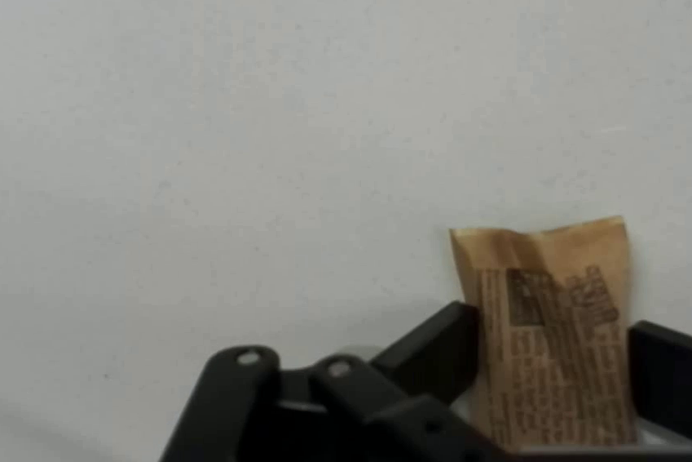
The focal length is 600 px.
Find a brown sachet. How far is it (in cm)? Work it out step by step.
Position in the image: (543, 278)
Edge pixels: (481, 341), (624, 330)
Span in pixels = sqrt((624 - 481)^2 + (341 - 330)^2) = 143 px
Physical span ≈ 3.4 cm
Depth = focal length * physical span / span in pixels = 600 * 3.4 / 143 = 14.3 cm
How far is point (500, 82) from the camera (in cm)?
14.4
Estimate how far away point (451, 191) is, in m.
0.149
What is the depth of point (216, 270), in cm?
16.6
